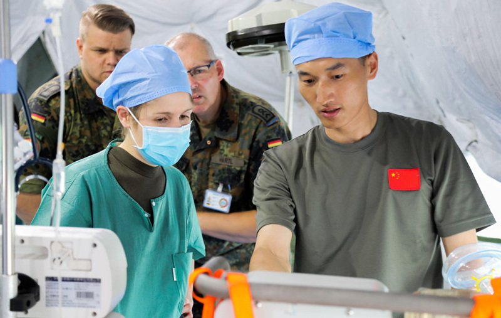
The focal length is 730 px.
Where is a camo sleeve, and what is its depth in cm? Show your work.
Position in the image: (42, 138)
Edge pixels: (35, 192), (41, 87)
Size in the image = sqrt((41 - 35)^2 + (192 - 87)^2) = 105 px
True size ≈ 30.2 cm
Depth = focal length * true size / size in the image = 730 * 30.2 / 105 = 210.0 cm
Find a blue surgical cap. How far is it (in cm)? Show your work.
Position in the image: (144, 78)
Edge pixels: (97, 94), (182, 64)
Size in the image = sqrt((182 - 97)^2 + (94 - 64)^2) = 90 px
True size ≈ 20.4 cm
Depth = focal length * true size / size in the image = 730 * 20.4 / 90 = 165.5 cm
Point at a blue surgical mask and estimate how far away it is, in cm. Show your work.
Position in the image: (163, 143)
Edge pixels: (134, 142), (189, 144)
Size in the image = sqrt((189 - 134)^2 + (144 - 142)^2) = 55 px
True size ≈ 12.6 cm
Depth = focal length * true size / size in the image = 730 * 12.6 / 55 = 167.2 cm
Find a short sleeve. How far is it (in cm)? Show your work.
Position in the image: (456, 192)
Edge pixels: (443, 129), (465, 229)
Size in the image = sqrt((465 - 443)^2 + (229 - 129)^2) = 102 px
True size ≈ 20.8 cm
Depth = focal length * true size / size in the image = 730 * 20.8 / 102 = 148.9 cm
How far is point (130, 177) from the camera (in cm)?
163.8
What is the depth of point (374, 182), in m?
1.534
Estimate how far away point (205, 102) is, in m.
2.083
